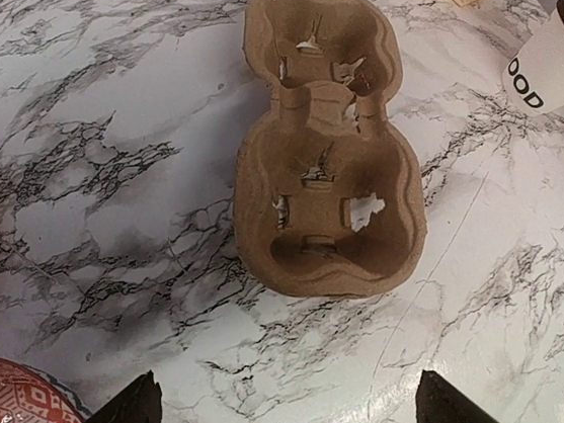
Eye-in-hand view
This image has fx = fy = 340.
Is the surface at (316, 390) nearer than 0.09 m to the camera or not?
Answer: No
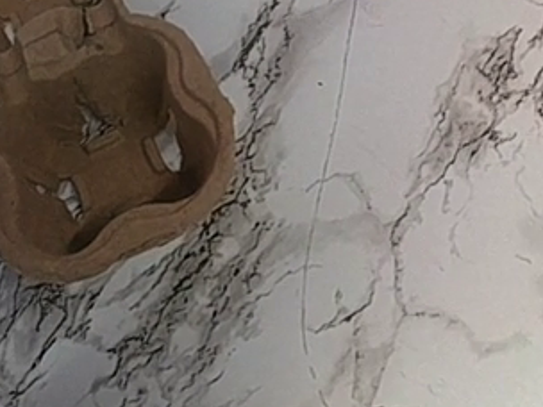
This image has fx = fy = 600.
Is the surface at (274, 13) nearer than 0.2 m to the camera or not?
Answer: No
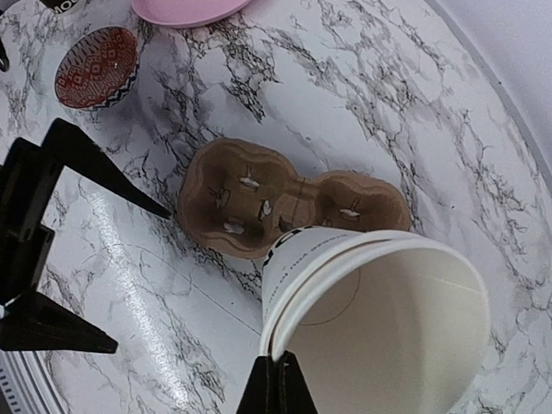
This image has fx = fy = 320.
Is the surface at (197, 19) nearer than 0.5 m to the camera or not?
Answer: Yes
